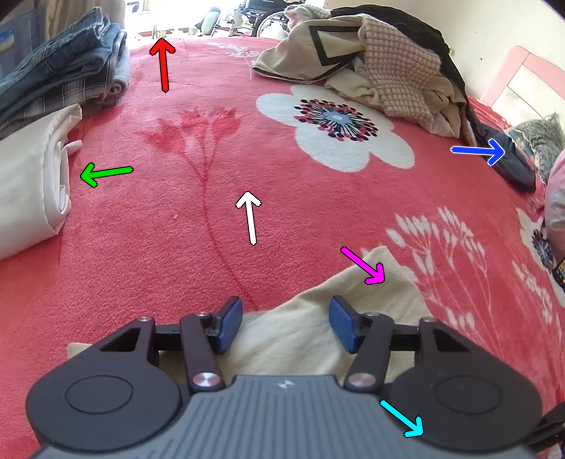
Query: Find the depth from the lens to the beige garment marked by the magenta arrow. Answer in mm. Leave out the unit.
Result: 174
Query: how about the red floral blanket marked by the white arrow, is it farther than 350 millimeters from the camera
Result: no
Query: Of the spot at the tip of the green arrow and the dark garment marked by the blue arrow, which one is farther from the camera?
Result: dark garment marked by the blue arrow
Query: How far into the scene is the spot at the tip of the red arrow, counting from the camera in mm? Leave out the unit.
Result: 462
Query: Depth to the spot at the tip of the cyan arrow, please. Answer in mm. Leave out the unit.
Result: 41
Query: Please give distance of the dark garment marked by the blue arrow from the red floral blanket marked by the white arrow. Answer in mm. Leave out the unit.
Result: 691
